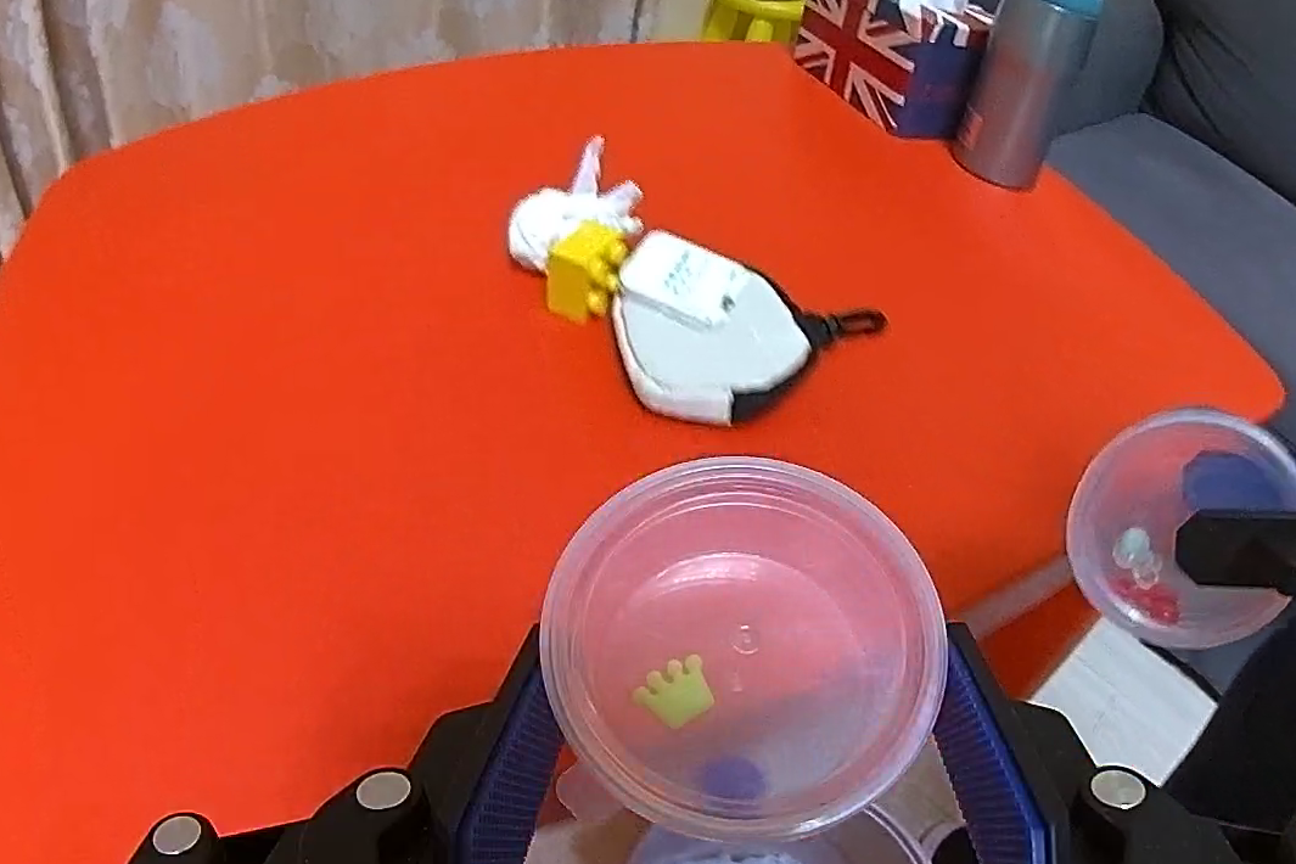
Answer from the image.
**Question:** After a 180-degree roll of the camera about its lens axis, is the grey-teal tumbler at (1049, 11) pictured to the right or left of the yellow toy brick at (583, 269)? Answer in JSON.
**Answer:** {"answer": "left"}

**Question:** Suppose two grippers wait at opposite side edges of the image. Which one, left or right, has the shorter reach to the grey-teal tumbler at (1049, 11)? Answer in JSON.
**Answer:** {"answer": "right"}

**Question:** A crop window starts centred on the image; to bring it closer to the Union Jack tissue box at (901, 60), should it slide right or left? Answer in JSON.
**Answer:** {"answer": "right"}

